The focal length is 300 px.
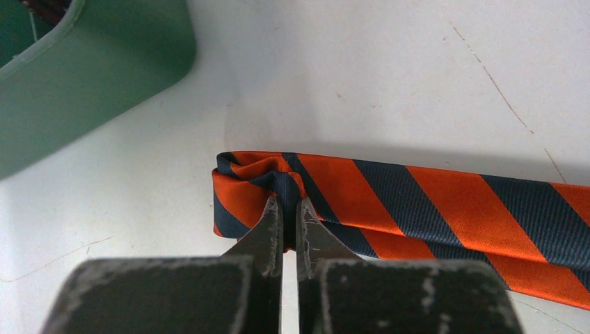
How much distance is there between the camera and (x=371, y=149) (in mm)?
159

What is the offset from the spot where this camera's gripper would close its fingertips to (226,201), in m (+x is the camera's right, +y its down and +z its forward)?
(-0.033, -0.001, 0.001)

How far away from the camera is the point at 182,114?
8.08 inches

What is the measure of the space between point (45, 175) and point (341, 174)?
0.261 m

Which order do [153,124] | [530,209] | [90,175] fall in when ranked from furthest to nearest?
1. [90,175]
2. [153,124]
3. [530,209]

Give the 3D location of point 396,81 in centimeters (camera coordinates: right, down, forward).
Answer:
(5.2, -4.5, 15.7)

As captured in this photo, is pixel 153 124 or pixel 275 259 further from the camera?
pixel 153 124

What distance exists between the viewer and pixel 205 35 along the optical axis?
0.202m

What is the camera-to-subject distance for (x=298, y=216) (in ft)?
0.411

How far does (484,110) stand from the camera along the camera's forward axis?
141 mm

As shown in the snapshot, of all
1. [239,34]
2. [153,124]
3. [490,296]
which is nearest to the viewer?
[490,296]

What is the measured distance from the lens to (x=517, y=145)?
0.446 feet

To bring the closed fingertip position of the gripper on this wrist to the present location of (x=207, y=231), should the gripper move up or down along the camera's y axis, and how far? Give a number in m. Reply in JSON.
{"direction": "down", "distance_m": 0.023}

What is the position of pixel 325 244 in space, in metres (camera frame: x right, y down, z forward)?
(0.008, 0.022, 0.087)

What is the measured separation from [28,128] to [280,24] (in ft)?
0.587

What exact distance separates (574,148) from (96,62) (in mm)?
231

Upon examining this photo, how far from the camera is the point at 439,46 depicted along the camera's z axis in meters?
0.150

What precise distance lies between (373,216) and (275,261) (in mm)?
83

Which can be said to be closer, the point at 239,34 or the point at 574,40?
the point at 574,40

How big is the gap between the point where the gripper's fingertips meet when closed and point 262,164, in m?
0.026

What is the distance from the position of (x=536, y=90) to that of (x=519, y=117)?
1.4cm

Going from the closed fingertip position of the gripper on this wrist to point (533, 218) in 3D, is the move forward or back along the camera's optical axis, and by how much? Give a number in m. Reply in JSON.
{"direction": "back", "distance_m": 0.027}

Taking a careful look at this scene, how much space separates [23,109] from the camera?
17.3 cm

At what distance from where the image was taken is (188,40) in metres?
0.193

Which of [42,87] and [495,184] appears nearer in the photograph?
[495,184]

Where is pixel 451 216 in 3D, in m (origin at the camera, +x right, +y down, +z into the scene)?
(0.069, 0.022, 0.133)

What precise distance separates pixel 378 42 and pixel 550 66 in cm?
7.9
